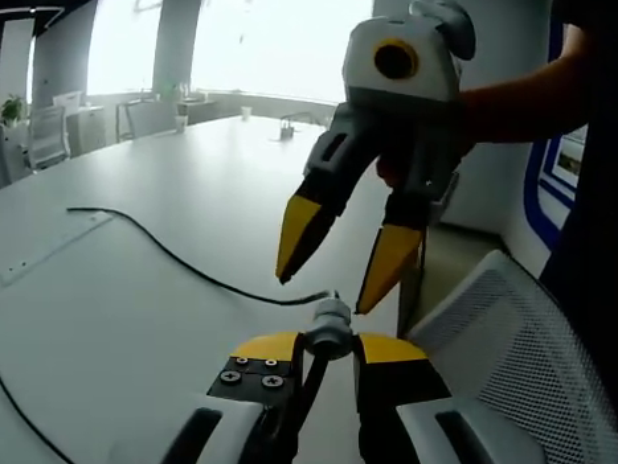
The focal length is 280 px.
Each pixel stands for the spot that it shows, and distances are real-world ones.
**Question:** need distance pixel [196, 168] to pixel [365, 317]
**Answer:** Around 69.6 cm, point to point.

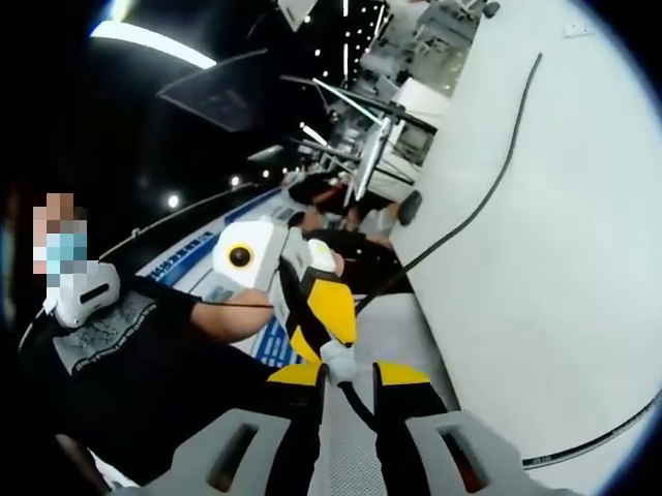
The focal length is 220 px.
**Question:** need distance pixel [360, 85] to pixel [227, 244]
**Answer:** Around 519.8 cm, point to point.

